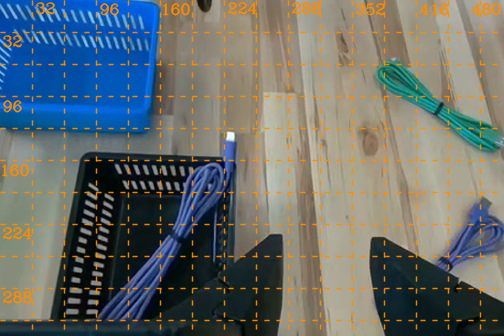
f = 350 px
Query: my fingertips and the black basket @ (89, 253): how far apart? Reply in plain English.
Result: The black basket @ (89, 253) sits 23cm from the gripper's fingertips.
